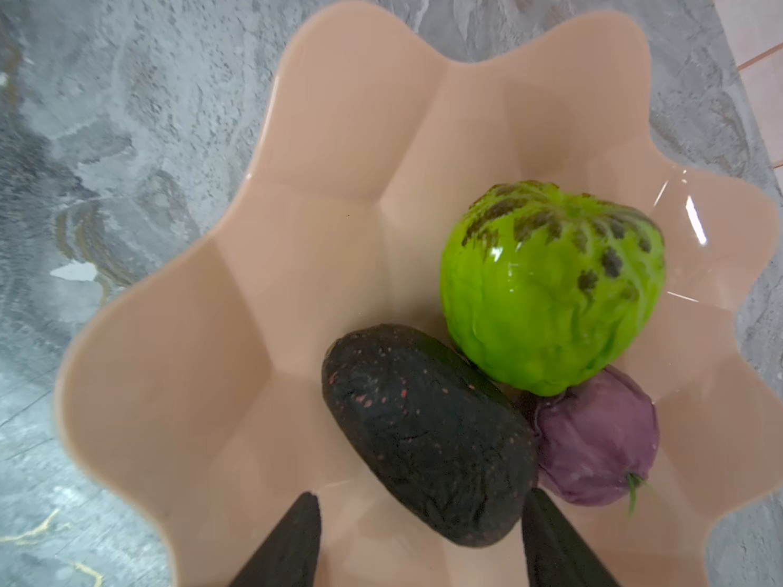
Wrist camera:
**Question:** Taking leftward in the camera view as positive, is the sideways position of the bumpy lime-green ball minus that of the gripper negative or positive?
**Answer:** Negative.

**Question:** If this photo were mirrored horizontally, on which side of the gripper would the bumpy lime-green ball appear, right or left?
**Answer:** Left.

